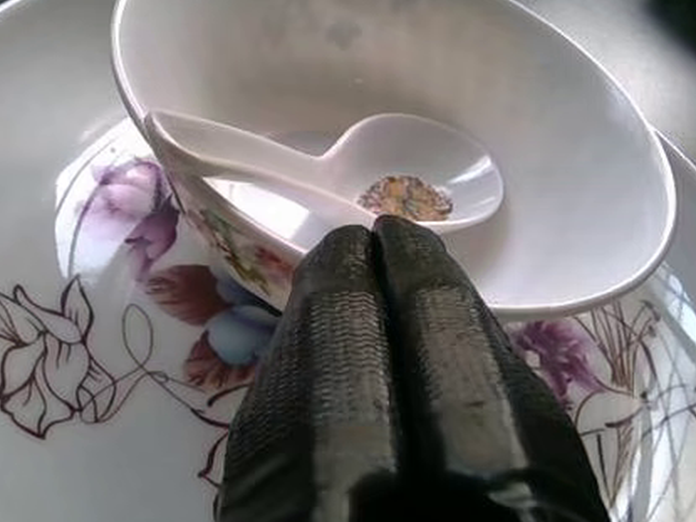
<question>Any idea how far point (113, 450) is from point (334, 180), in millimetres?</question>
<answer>86 millimetres</answer>
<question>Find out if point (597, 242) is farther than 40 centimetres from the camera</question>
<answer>no</answer>
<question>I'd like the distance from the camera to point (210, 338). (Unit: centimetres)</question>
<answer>15.7 centimetres</answer>
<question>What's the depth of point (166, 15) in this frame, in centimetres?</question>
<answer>15.5 centimetres</answer>
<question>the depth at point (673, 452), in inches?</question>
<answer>6.4 inches</answer>
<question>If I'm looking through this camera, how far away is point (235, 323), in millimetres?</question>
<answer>162 millimetres</answer>
